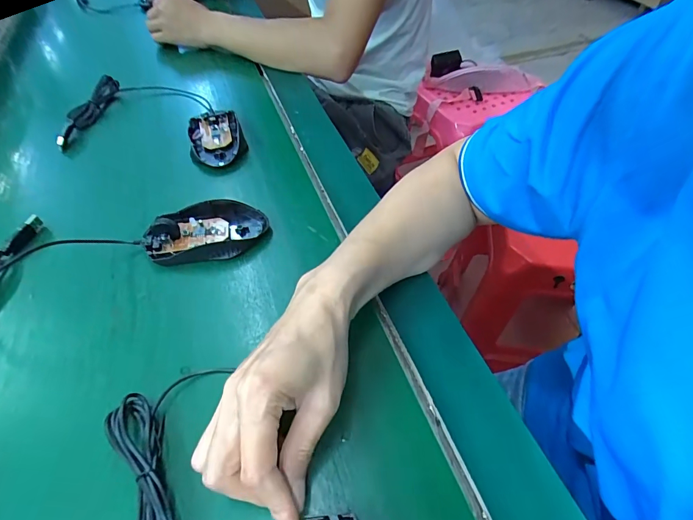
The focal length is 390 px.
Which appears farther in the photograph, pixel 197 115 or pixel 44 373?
pixel 197 115

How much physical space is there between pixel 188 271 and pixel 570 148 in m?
0.312

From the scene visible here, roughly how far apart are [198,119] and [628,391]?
515 millimetres

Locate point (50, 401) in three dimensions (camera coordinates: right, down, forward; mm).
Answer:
(-224, 107, 292)

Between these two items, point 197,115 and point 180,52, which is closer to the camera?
point 197,115

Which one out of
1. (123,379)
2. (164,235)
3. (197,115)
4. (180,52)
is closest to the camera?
(123,379)

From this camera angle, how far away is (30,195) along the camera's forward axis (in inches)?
17.77

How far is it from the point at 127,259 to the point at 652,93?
1.328ft

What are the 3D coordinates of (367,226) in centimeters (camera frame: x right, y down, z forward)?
(1.7, -2.7, 30.5)

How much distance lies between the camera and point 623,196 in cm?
21.1

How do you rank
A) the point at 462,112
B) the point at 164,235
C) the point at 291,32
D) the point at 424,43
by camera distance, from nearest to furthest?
the point at 164,235 → the point at 291,32 → the point at 424,43 → the point at 462,112

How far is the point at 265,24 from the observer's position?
22.15 inches

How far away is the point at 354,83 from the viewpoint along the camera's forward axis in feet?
2.609

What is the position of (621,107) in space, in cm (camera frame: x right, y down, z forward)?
(14.5, -8.1, 20.4)

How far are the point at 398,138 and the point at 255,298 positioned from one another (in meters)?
0.663

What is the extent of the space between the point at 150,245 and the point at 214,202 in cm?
7.1

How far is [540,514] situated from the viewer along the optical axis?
225mm

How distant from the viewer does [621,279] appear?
21.4 cm

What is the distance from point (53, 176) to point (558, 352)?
0.616 m

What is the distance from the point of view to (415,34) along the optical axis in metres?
0.753

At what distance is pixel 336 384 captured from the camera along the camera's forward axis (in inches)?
9.38

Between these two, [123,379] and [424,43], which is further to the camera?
[424,43]

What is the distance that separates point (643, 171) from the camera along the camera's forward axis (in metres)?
0.197
